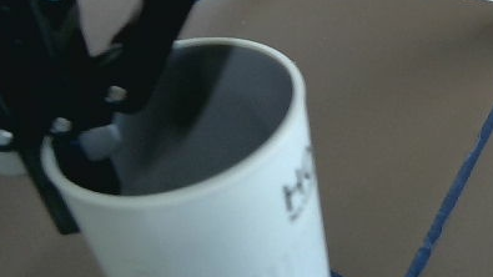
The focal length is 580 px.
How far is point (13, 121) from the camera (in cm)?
17.9
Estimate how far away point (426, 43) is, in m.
0.640
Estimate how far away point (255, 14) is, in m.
0.704
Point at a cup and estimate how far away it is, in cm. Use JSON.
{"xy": [224, 247], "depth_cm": 18.8}
